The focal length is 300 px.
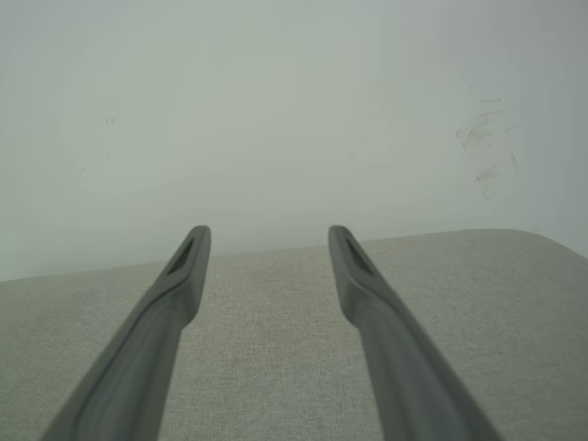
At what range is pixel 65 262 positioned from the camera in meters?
0.74

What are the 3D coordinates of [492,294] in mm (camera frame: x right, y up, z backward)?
(215, -80, -339)

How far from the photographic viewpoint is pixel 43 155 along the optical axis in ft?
2.05

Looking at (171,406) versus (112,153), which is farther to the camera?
(112,153)

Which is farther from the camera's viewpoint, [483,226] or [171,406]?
[483,226]

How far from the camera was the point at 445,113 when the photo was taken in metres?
0.59

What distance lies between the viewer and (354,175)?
25.05 inches

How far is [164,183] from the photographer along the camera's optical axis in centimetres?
64.7

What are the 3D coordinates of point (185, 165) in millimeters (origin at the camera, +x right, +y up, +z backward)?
(-237, 121, -631)

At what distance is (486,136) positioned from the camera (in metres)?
0.60

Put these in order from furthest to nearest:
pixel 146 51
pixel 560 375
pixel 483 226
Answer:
1. pixel 483 226
2. pixel 146 51
3. pixel 560 375

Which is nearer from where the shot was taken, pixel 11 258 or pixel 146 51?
pixel 146 51

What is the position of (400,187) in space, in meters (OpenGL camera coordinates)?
(0.221, 0.070, -0.645)

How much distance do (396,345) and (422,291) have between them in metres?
0.32

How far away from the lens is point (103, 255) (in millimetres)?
725

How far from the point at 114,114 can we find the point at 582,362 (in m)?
0.78

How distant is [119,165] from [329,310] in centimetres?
56.8

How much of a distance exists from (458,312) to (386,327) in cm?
29.7

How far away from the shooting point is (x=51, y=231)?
27.71 inches

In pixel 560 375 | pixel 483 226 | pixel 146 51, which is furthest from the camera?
pixel 483 226

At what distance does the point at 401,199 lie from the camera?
0.66 metres

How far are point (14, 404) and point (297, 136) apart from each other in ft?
1.87

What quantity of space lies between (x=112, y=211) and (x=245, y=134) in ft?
1.23
